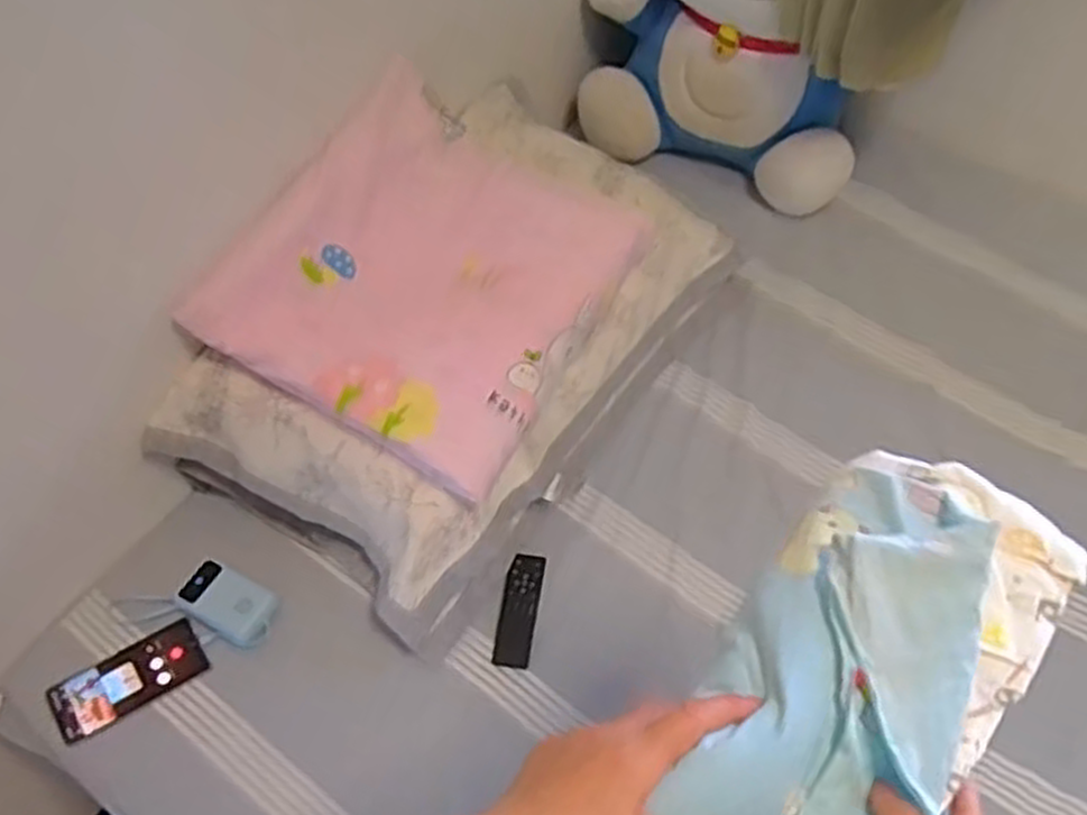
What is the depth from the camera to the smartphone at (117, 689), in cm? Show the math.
Opposite edges: (54, 721), (200, 642)
True size across the view ~ 18.8 cm
Size in pixels = sqrt((200 - 54)**2 + (721 - 642)**2) = 166 px
Focal length ~ 890 px
Depth = focal length * true size / size in pixels = 890 * 18.8 / 166 = 100.8 cm
